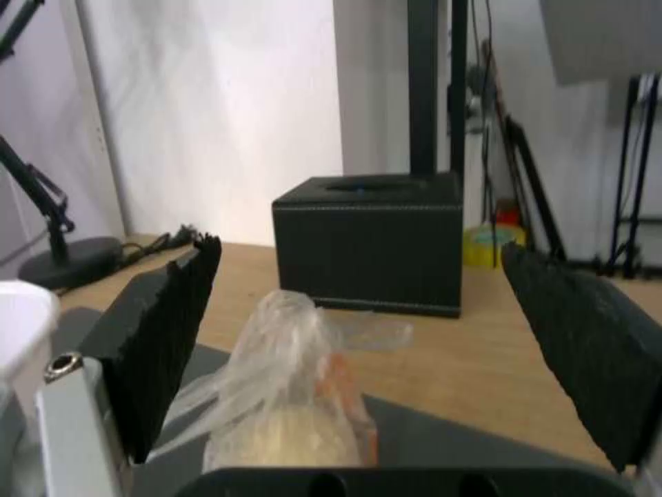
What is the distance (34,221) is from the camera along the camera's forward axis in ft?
2.847

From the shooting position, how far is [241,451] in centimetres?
15.1

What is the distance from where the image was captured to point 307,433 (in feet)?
0.514

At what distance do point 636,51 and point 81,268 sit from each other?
5.225ft

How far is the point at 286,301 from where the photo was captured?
185mm

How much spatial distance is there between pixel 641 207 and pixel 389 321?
256.4 centimetres

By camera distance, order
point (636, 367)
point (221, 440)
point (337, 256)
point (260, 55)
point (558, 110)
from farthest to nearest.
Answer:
1. point (558, 110)
2. point (260, 55)
3. point (337, 256)
4. point (221, 440)
5. point (636, 367)

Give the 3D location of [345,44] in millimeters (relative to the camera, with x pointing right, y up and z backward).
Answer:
(21, 219, -483)

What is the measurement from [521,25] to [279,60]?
2.284 m

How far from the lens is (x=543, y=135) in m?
2.233

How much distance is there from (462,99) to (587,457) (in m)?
0.935

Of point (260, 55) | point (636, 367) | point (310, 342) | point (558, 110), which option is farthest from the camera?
point (558, 110)

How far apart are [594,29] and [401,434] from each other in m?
1.475

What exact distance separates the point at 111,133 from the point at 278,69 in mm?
445

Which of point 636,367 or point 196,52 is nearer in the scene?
point 636,367

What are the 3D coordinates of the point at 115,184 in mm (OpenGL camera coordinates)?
(-477, 104, -740)

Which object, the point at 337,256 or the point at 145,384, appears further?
the point at 337,256

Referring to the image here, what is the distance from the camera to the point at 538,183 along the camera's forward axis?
1.712 meters

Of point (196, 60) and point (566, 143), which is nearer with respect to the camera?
point (196, 60)

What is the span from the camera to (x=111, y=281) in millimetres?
525

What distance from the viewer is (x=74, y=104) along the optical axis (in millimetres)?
677

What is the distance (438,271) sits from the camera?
1.080ft

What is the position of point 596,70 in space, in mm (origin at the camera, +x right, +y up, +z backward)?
(1002, 501, -1256)
